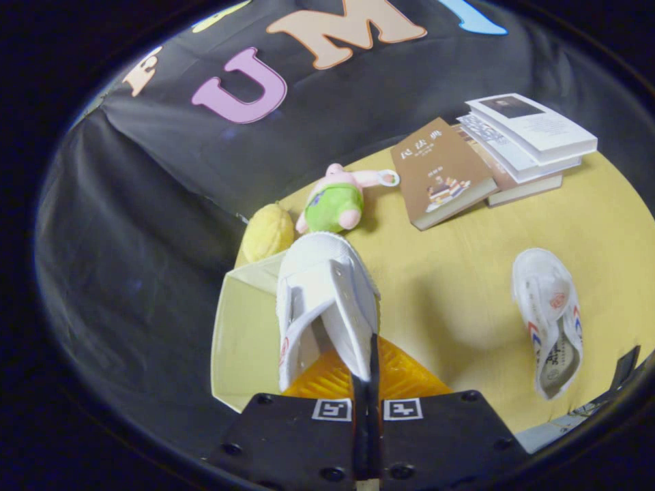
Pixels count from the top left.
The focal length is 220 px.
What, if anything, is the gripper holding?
The gripper is holding a white shoe.
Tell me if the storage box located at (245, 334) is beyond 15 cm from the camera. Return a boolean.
true
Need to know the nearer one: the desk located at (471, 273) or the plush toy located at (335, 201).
the desk
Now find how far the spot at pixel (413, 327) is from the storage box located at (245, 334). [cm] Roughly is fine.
31 cm
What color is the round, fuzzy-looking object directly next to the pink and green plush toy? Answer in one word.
Yellow
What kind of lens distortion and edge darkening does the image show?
Fisheye distortion with dark, vignetted corners
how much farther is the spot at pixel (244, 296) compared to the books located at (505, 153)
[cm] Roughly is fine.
15 cm
